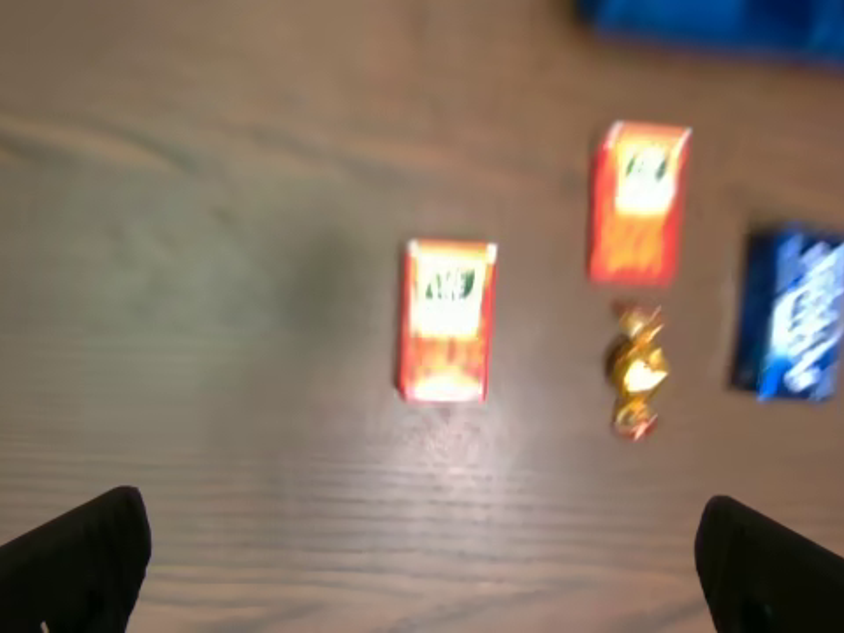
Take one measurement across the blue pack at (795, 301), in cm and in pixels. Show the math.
True size: about 7.2 cm
Edges: (783, 397), (804, 230)
Size in the image = sqrt((804 - 783)^2 + (397 - 230)^2) = 168 px
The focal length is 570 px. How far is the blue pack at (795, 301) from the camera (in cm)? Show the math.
Distance = focal length * true size / size in the image = 570 * 7.2 / 168 = 24.4 cm
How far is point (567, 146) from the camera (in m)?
0.246
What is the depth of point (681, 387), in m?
0.260
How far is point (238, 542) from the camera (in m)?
0.234
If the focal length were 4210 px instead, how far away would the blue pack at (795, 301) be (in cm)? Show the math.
Distance = focal length * true size / size in the image = 4210 * 7.2 / 168 = 180.4 cm
